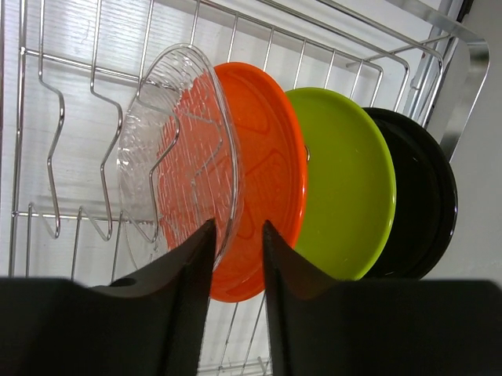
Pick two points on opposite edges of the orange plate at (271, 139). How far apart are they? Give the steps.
True size ≈ 12.2 cm
Edge pixels: (257, 293), (261, 70)
Size in pixels = √((261 - 257)² + (293 - 70)²) = 223 px
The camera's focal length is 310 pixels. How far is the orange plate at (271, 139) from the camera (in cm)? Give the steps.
Depth = focal length × true size / size in pixels = 310 × 12.2 / 223 = 17.0 cm
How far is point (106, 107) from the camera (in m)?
0.232
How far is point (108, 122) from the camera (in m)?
0.236
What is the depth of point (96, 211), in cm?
25.5
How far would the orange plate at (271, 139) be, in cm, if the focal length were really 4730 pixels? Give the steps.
Depth = focal length × true size / size in pixels = 4730 × 12.2 / 223 = 258.8 cm
